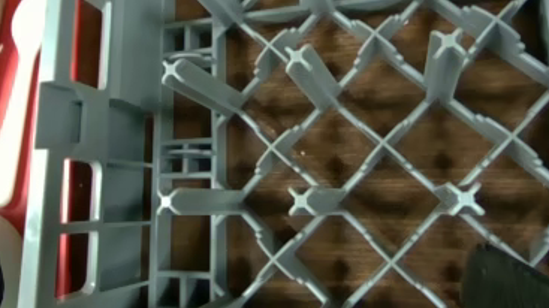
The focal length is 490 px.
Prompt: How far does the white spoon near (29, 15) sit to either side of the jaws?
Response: left 5.8 inches

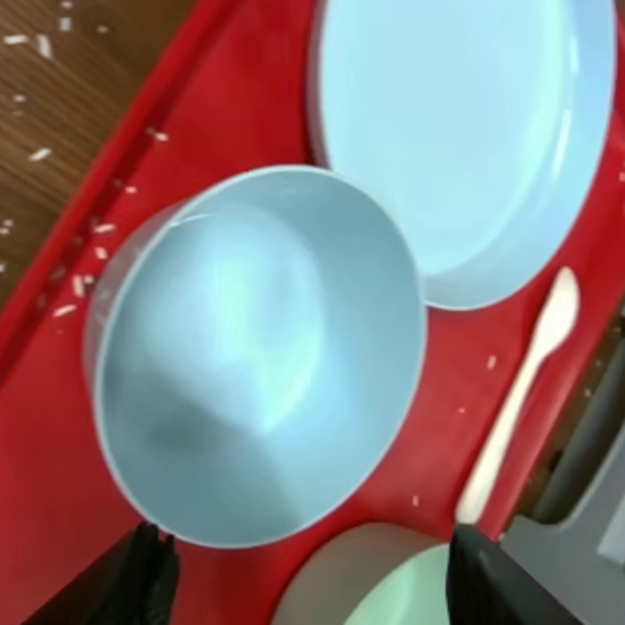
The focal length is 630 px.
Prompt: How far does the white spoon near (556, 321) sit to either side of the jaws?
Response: right 5.5 inches

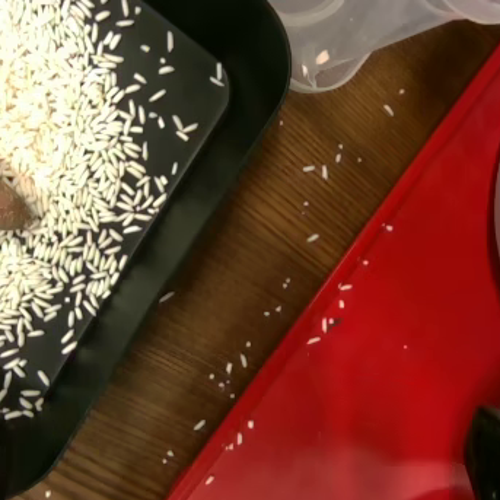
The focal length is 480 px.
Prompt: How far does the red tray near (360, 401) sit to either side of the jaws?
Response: right 2.3 inches

